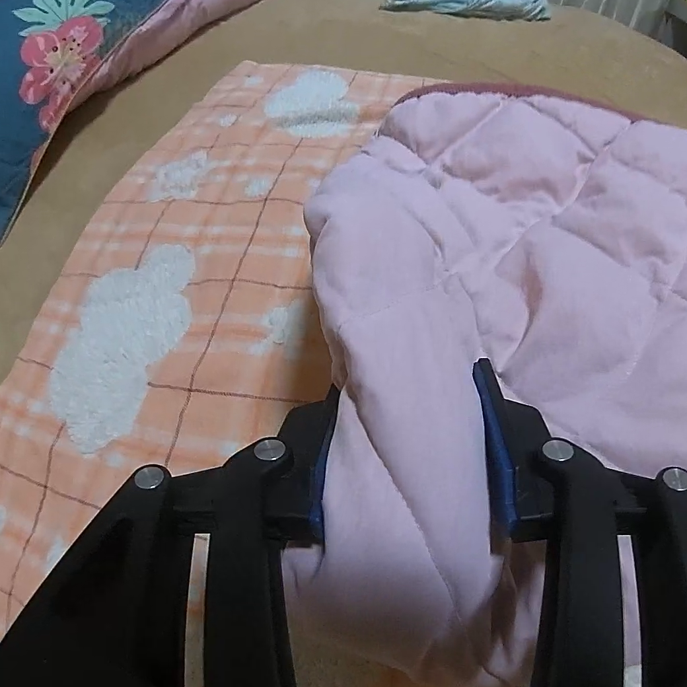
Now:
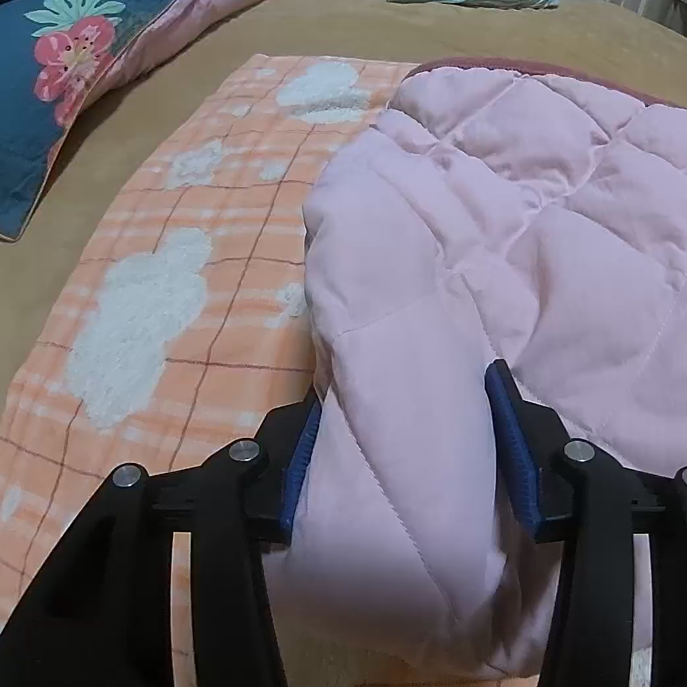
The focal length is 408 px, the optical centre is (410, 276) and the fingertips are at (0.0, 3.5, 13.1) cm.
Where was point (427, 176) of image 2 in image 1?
[421, 189]
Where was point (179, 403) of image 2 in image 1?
[162, 431]
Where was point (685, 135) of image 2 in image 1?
[670, 152]
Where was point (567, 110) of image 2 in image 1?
[553, 131]
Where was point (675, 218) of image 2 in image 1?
[659, 233]
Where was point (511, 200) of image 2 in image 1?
[500, 219]
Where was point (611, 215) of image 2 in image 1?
[597, 231]
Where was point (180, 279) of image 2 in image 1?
[163, 298]
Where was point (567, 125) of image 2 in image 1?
[553, 146]
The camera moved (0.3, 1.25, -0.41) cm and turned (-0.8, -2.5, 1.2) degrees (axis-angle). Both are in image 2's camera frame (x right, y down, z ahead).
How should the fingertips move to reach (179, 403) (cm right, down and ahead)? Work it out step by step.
Same point in image 1: (162, 431)
Lens distortion: too large to triangulate
Estimated depth ~ 17.8 cm
Right of the camera ~ -11.9 cm
Down from the camera ~ 6.6 cm
Offset = (right, down, depth) - fingertips = (-11.9, 6.6, 17.8) - (0.0, 3.5, 13.1) = (-11.9, 3.1, 4.7) cm
Would the fingertips close on that exact spot? no
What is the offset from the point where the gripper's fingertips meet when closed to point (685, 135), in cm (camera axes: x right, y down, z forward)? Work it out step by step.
Same point in image 1: (670, 152)
Lens distortion: too large to triangulate
Estimated depth ~ 18.3 cm
Right of the camera ~ 15.6 cm
Down from the camera ~ -8.0 cm
Offset = (right, down, depth) - fingertips = (15.6, -8.0, 18.3) - (0.0, 3.5, 13.1) = (15.6, -11.5, 5.2) cm
Would the fingertips close on that exact spot? no
